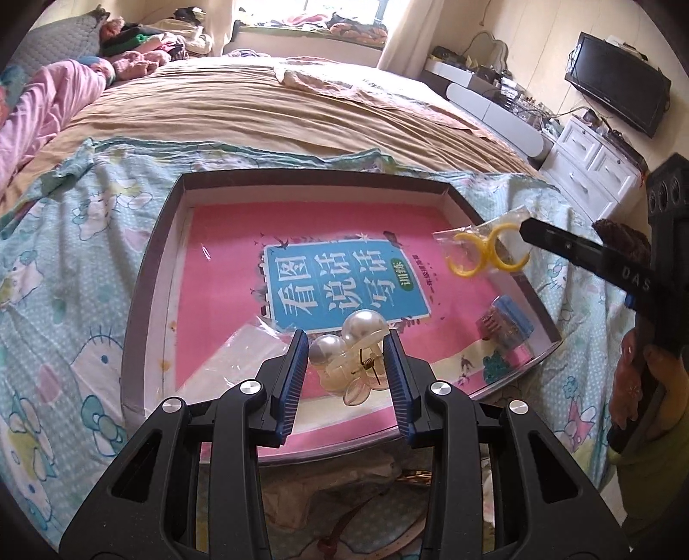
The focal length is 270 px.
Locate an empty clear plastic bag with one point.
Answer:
[241, 349]

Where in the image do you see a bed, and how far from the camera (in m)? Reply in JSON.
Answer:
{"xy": [267, 112], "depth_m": 0.427}

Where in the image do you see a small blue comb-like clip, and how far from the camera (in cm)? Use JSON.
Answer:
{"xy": [510, 329], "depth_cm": 17.5}

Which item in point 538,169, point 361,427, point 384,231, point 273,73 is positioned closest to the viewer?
point 361,427

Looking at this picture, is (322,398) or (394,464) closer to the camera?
(394,464)

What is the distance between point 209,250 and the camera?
19.5 centimetres

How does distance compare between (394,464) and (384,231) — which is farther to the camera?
(384,231)

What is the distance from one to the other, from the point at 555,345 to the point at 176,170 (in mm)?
437

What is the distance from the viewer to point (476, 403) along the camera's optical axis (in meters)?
0.071

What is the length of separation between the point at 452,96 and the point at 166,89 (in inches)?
84.16

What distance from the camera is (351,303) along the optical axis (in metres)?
0.191

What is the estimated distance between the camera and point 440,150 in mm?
466

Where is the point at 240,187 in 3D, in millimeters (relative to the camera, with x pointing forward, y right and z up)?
(227, -98, 83)

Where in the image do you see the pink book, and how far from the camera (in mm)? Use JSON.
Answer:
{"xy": [224, 275], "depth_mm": 183}

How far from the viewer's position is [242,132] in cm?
36.0

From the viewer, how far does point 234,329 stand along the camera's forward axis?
15.8 cm

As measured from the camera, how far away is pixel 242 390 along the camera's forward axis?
74 millimetres

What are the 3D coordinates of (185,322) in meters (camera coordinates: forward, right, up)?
(0.152, -0.106, -0.032)

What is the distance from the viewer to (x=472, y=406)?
6.6cm

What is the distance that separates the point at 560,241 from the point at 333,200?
213 mm

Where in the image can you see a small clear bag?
[484, 247]

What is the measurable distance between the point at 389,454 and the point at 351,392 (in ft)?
0.135

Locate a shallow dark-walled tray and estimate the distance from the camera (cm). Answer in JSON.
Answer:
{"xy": [148, 275], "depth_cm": 13.5}
